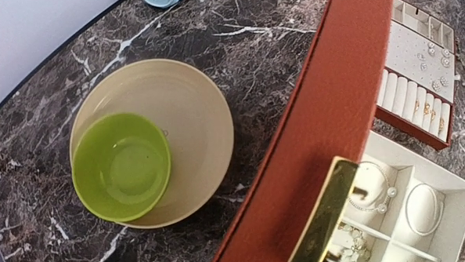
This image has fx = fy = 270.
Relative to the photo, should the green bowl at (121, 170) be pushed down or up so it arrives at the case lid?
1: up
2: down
1: up
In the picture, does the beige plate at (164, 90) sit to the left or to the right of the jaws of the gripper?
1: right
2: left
2: left
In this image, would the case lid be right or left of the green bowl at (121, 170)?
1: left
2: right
2: right
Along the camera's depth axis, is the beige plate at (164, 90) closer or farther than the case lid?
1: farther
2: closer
1: farther
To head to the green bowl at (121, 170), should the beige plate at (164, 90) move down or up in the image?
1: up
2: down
2: down
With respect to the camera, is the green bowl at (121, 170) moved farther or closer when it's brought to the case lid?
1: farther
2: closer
2: closer
